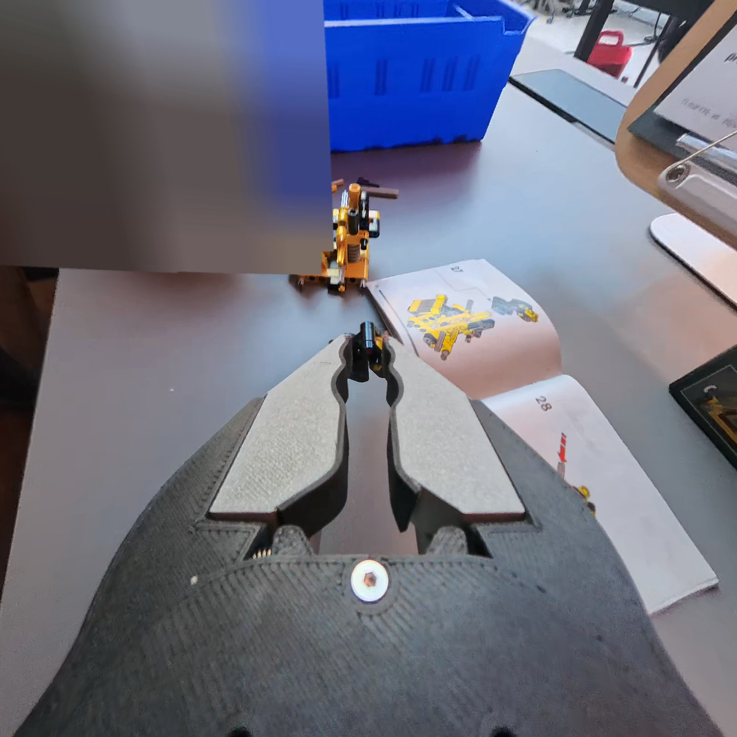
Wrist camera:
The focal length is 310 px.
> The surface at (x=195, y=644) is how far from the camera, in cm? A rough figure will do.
4
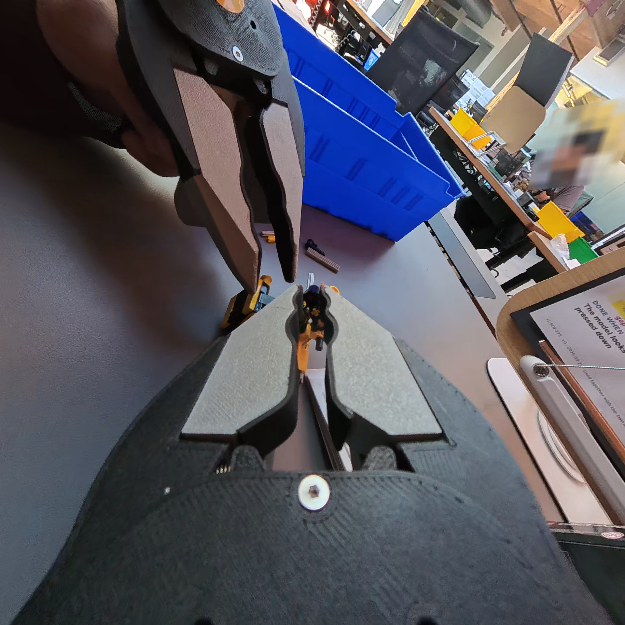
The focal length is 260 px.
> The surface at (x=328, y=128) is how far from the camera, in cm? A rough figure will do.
24
